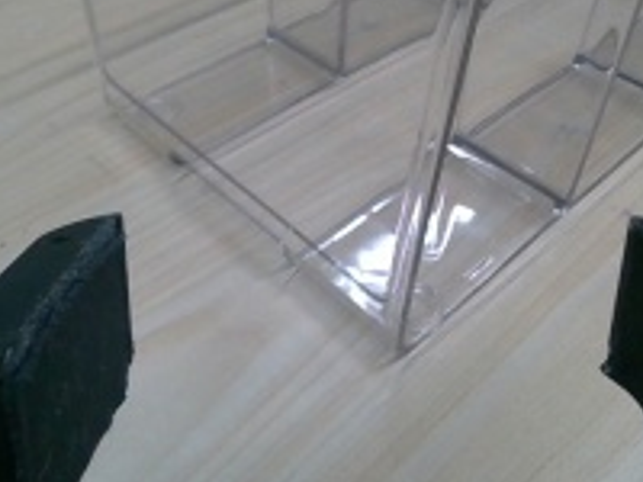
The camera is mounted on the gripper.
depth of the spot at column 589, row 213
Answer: 232 mm.
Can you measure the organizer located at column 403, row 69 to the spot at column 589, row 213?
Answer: 97 mm.
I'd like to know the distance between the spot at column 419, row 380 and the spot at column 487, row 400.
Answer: 18 mm.
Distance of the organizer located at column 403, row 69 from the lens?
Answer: 284 mm.
